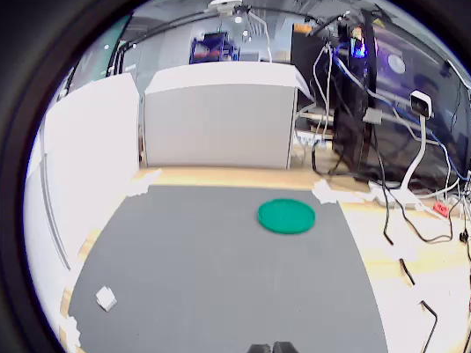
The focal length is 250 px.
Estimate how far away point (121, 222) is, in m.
0.337
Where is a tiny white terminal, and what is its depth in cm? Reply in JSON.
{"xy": [105, 299], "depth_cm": 19.6}
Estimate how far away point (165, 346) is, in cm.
17.9
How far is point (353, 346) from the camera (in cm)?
19.4
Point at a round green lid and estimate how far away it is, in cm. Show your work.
Pixel: (286, 215)
Endpoints: (258, 216), (315, 216)
Size in the image = 315 - 258 = 57 px
Actual size: about 8.6 cm
Distance = focal length * actual size / size in the image = 250 * 8.6 / 57 = 37.7 cm
